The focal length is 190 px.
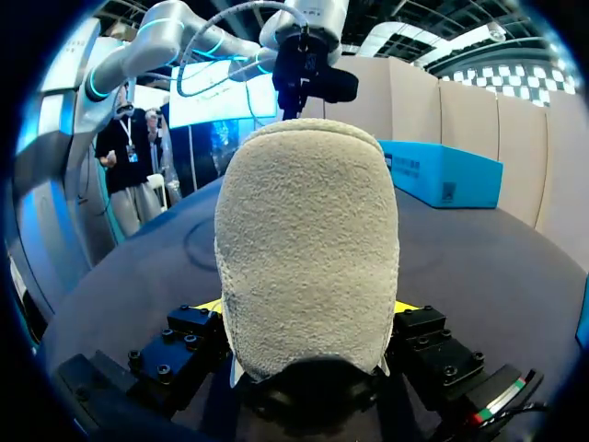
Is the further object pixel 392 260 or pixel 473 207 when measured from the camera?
pixel 473 207

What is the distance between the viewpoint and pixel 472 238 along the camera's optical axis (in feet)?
0.766

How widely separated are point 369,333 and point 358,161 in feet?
0.199

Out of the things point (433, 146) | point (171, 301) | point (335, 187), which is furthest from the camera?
point (433, 146)

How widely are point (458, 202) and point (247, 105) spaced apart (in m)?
1.812

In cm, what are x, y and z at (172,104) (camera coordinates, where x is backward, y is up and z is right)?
(-116.0, 109.5, -120.7)

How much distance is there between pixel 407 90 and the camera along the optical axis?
138.4 cm

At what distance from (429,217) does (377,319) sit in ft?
1.080

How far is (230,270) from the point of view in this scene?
0.063 meters

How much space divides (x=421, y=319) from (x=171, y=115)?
198.0cm

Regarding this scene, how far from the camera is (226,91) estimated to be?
1348 millimetres

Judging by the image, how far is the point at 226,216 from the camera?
0.064 metres

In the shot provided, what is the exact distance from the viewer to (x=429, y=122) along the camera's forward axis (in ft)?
5.205

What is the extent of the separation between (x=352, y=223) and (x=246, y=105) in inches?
75.25

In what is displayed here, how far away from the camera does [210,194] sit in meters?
0.502

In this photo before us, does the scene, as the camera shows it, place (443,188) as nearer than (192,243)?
No

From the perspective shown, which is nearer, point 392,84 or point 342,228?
point 342,228

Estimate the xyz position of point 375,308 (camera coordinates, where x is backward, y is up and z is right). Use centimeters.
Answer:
(-6.0, -2.9, 2.4)

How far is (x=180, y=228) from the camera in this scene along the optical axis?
29.4 cm

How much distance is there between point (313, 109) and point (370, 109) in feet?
1.832

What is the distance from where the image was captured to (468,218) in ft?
1.008

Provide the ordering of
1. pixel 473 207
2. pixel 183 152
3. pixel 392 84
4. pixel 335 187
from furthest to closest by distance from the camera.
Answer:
pixel 183 152 > pixel 392 84 > pixel 473 207 > pixel 335 187

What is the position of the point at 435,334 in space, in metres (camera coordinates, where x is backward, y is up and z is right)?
(-0.062, -0.048, 0.057)
